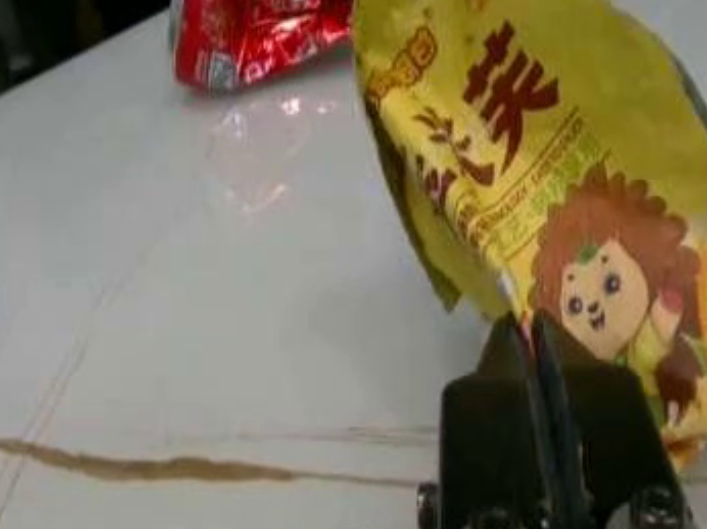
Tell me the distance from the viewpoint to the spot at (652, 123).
123 millimeters
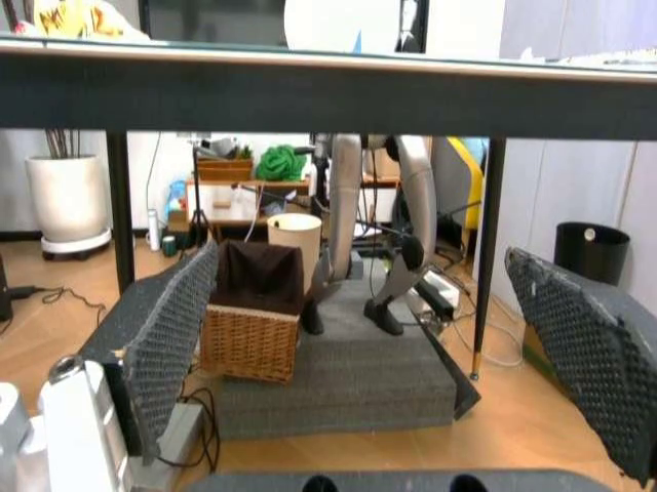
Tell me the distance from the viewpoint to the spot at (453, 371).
1193 millimeters
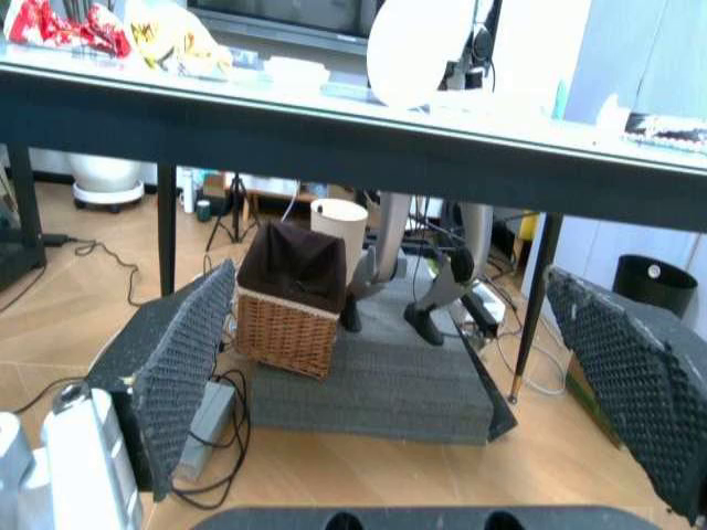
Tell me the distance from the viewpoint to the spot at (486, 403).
1122 millimeters
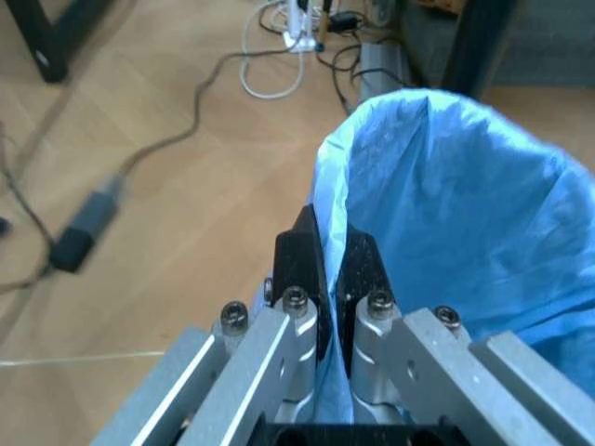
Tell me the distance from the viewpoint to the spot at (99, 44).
968 millimeters
